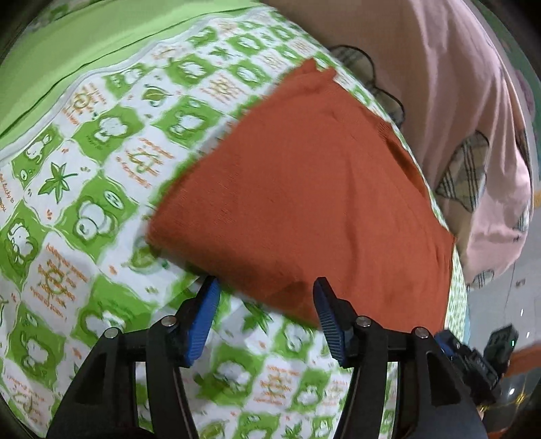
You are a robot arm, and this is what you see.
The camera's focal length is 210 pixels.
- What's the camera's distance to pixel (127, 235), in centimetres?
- approx. 11 cm
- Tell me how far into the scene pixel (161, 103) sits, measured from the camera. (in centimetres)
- approx. 13 cm
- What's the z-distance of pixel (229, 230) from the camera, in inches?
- approx. 4 in
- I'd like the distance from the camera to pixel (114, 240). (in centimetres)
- approx. 10 cm
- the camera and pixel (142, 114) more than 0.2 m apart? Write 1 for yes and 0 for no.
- 0
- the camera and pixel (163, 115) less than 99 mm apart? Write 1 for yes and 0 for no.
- 0
